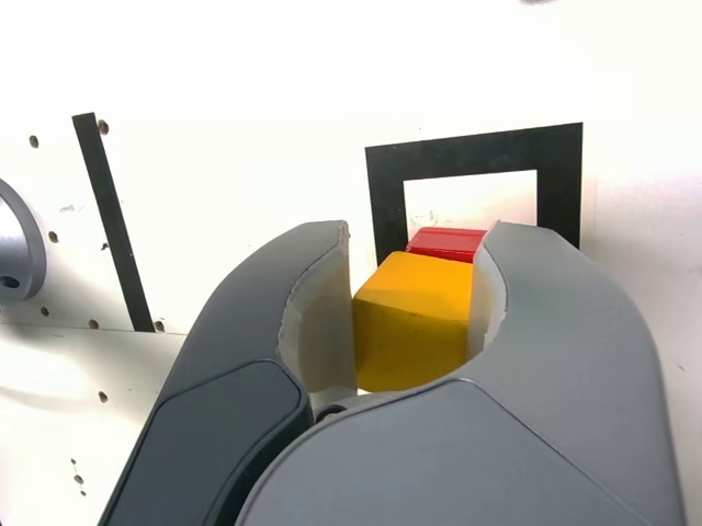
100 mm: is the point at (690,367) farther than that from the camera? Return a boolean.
true

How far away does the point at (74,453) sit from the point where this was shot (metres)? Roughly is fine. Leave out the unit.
0.39

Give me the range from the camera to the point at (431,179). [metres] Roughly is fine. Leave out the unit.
0.21

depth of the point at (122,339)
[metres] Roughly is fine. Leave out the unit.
0.32

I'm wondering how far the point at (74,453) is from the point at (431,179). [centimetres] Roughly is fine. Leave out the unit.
40

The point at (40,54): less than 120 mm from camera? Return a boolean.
false

